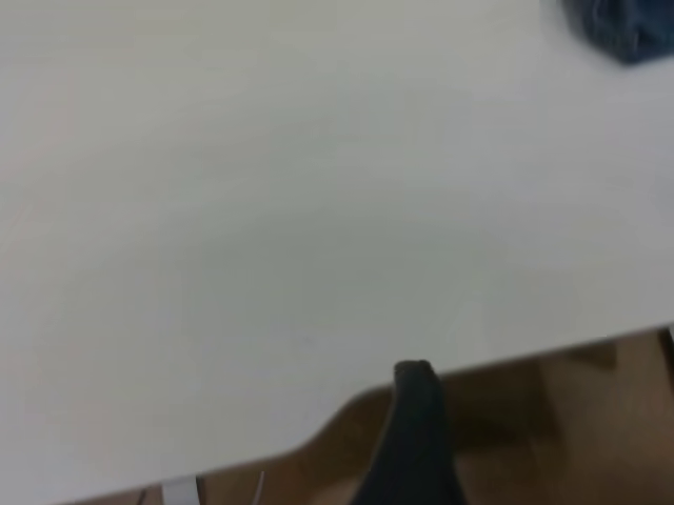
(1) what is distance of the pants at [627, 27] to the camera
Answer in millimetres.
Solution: 449
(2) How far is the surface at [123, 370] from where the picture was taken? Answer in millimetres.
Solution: 384
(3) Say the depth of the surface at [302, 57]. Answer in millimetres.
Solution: 489
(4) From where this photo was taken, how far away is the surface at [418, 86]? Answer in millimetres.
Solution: 476
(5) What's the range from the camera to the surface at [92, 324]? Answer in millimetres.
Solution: 397
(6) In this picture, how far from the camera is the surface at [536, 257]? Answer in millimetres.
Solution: 417
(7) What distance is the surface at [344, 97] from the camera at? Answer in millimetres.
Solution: 473
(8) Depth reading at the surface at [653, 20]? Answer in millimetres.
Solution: 448
